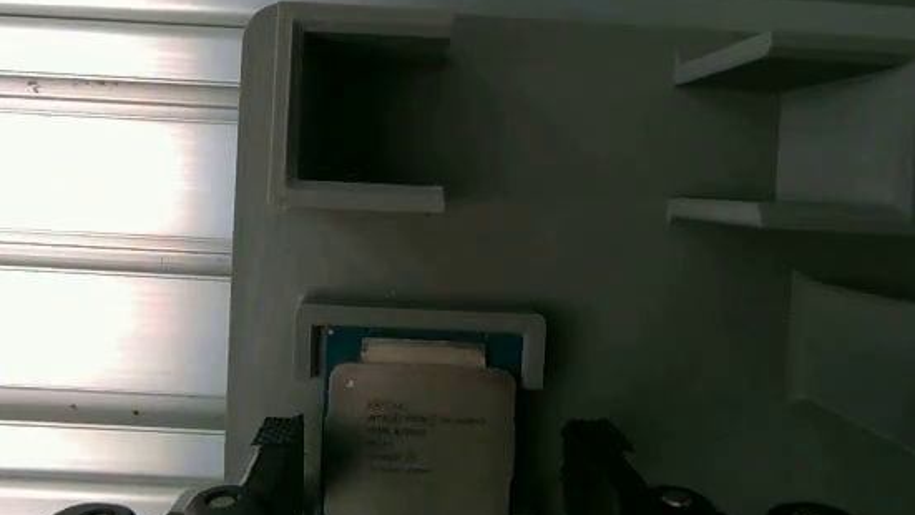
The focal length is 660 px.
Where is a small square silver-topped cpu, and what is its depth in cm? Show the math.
Position in the image: (420, 434)
Edge pixels: (324, 442), (511, 454)
Span in pixels = sqrt((511 - 324)**2 + (454 - 442)**2) = 187 px
Actual span ~ 4.3 cm
Depth = focal length * actual span / span in pixels = 660 * 4.3 / 187 = 15.2 cm
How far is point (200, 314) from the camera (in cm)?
16.8
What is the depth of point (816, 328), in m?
0.159
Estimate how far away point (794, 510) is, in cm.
9.9
